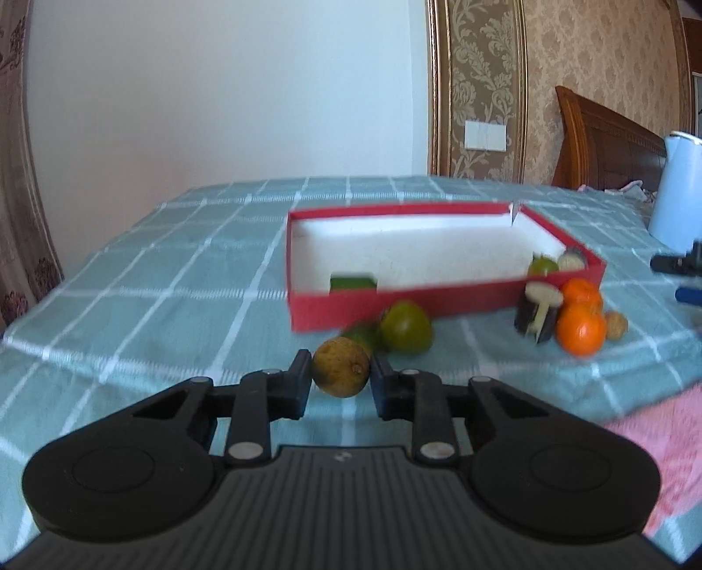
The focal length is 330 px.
Input: Determine whether the wooden headboard at (x=605, y=151) or the brown fruit at (x=340, y=363) is closer to the camera.
Output: The brown fruit.
Input: width of the green round fruit at (x=406, y=325)?
Output: Approx. 3 cm.
Input: For the log: distance between the red box at (x=435, y=242) and the brown fruit at (x=340, y=363)?
Output: Approx. 27 cm.
Input: How far from the orange at (x=576, y=290) is the wooden headboard at (x=605, y=151)?
Output: Approx. 135 cm.
Input: Compare the depth of the green round fruit at (x=406, y=325) and the red box at (x=435, y=242); which is closer to the camera?
Output: The green round fruit.
